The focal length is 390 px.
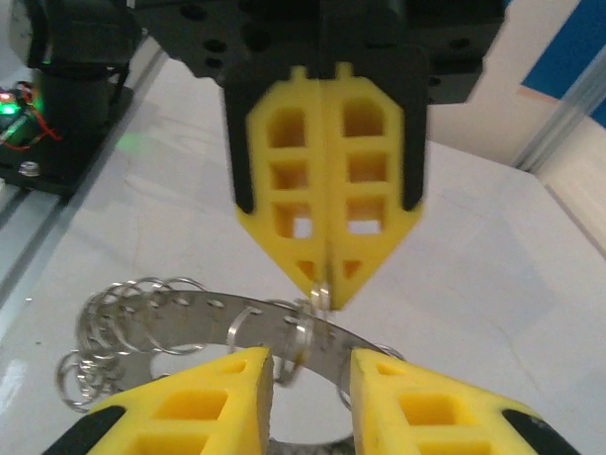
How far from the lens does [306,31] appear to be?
0.318ft

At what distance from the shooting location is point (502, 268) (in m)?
0.472

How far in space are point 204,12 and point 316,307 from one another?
0.085m

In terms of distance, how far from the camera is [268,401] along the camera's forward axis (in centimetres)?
8.7

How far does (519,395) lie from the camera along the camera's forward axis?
33.5cm

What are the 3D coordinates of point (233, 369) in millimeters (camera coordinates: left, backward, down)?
(14, -80, 29)

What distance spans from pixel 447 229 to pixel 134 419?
18.99 inches

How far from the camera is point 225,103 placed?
99mm

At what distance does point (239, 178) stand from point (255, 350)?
4.4cm

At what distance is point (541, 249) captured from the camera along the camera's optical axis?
545mm

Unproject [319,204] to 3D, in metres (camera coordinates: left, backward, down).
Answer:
(-0.004, -0.101, -0.006)

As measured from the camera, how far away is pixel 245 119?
99 millimetres

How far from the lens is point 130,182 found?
0.363 metres

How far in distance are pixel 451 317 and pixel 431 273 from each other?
55 millimetres

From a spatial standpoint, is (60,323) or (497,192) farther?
(497,192)

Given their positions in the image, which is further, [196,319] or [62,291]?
[62,291]

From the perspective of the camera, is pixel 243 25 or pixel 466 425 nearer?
pixel 466 425

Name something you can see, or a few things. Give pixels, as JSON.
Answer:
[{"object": "keyring", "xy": [190, 322]}]
